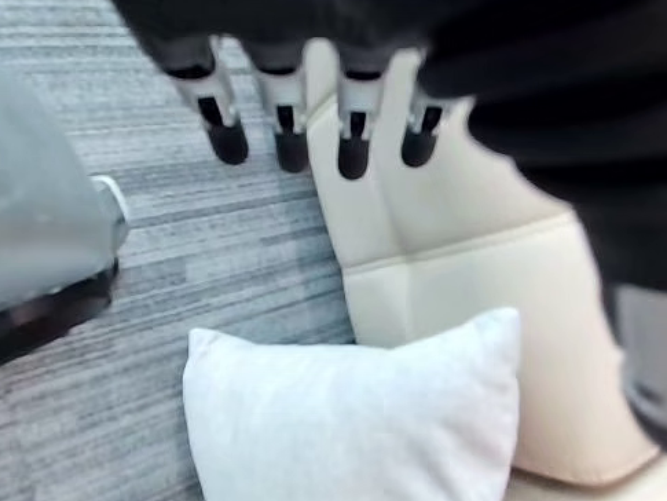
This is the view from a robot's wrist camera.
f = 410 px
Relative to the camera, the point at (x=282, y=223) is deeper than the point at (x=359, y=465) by 11.0 inches.
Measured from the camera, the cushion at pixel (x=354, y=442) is 11.1 inches away.
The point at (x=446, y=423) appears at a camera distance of 9.9 inches.
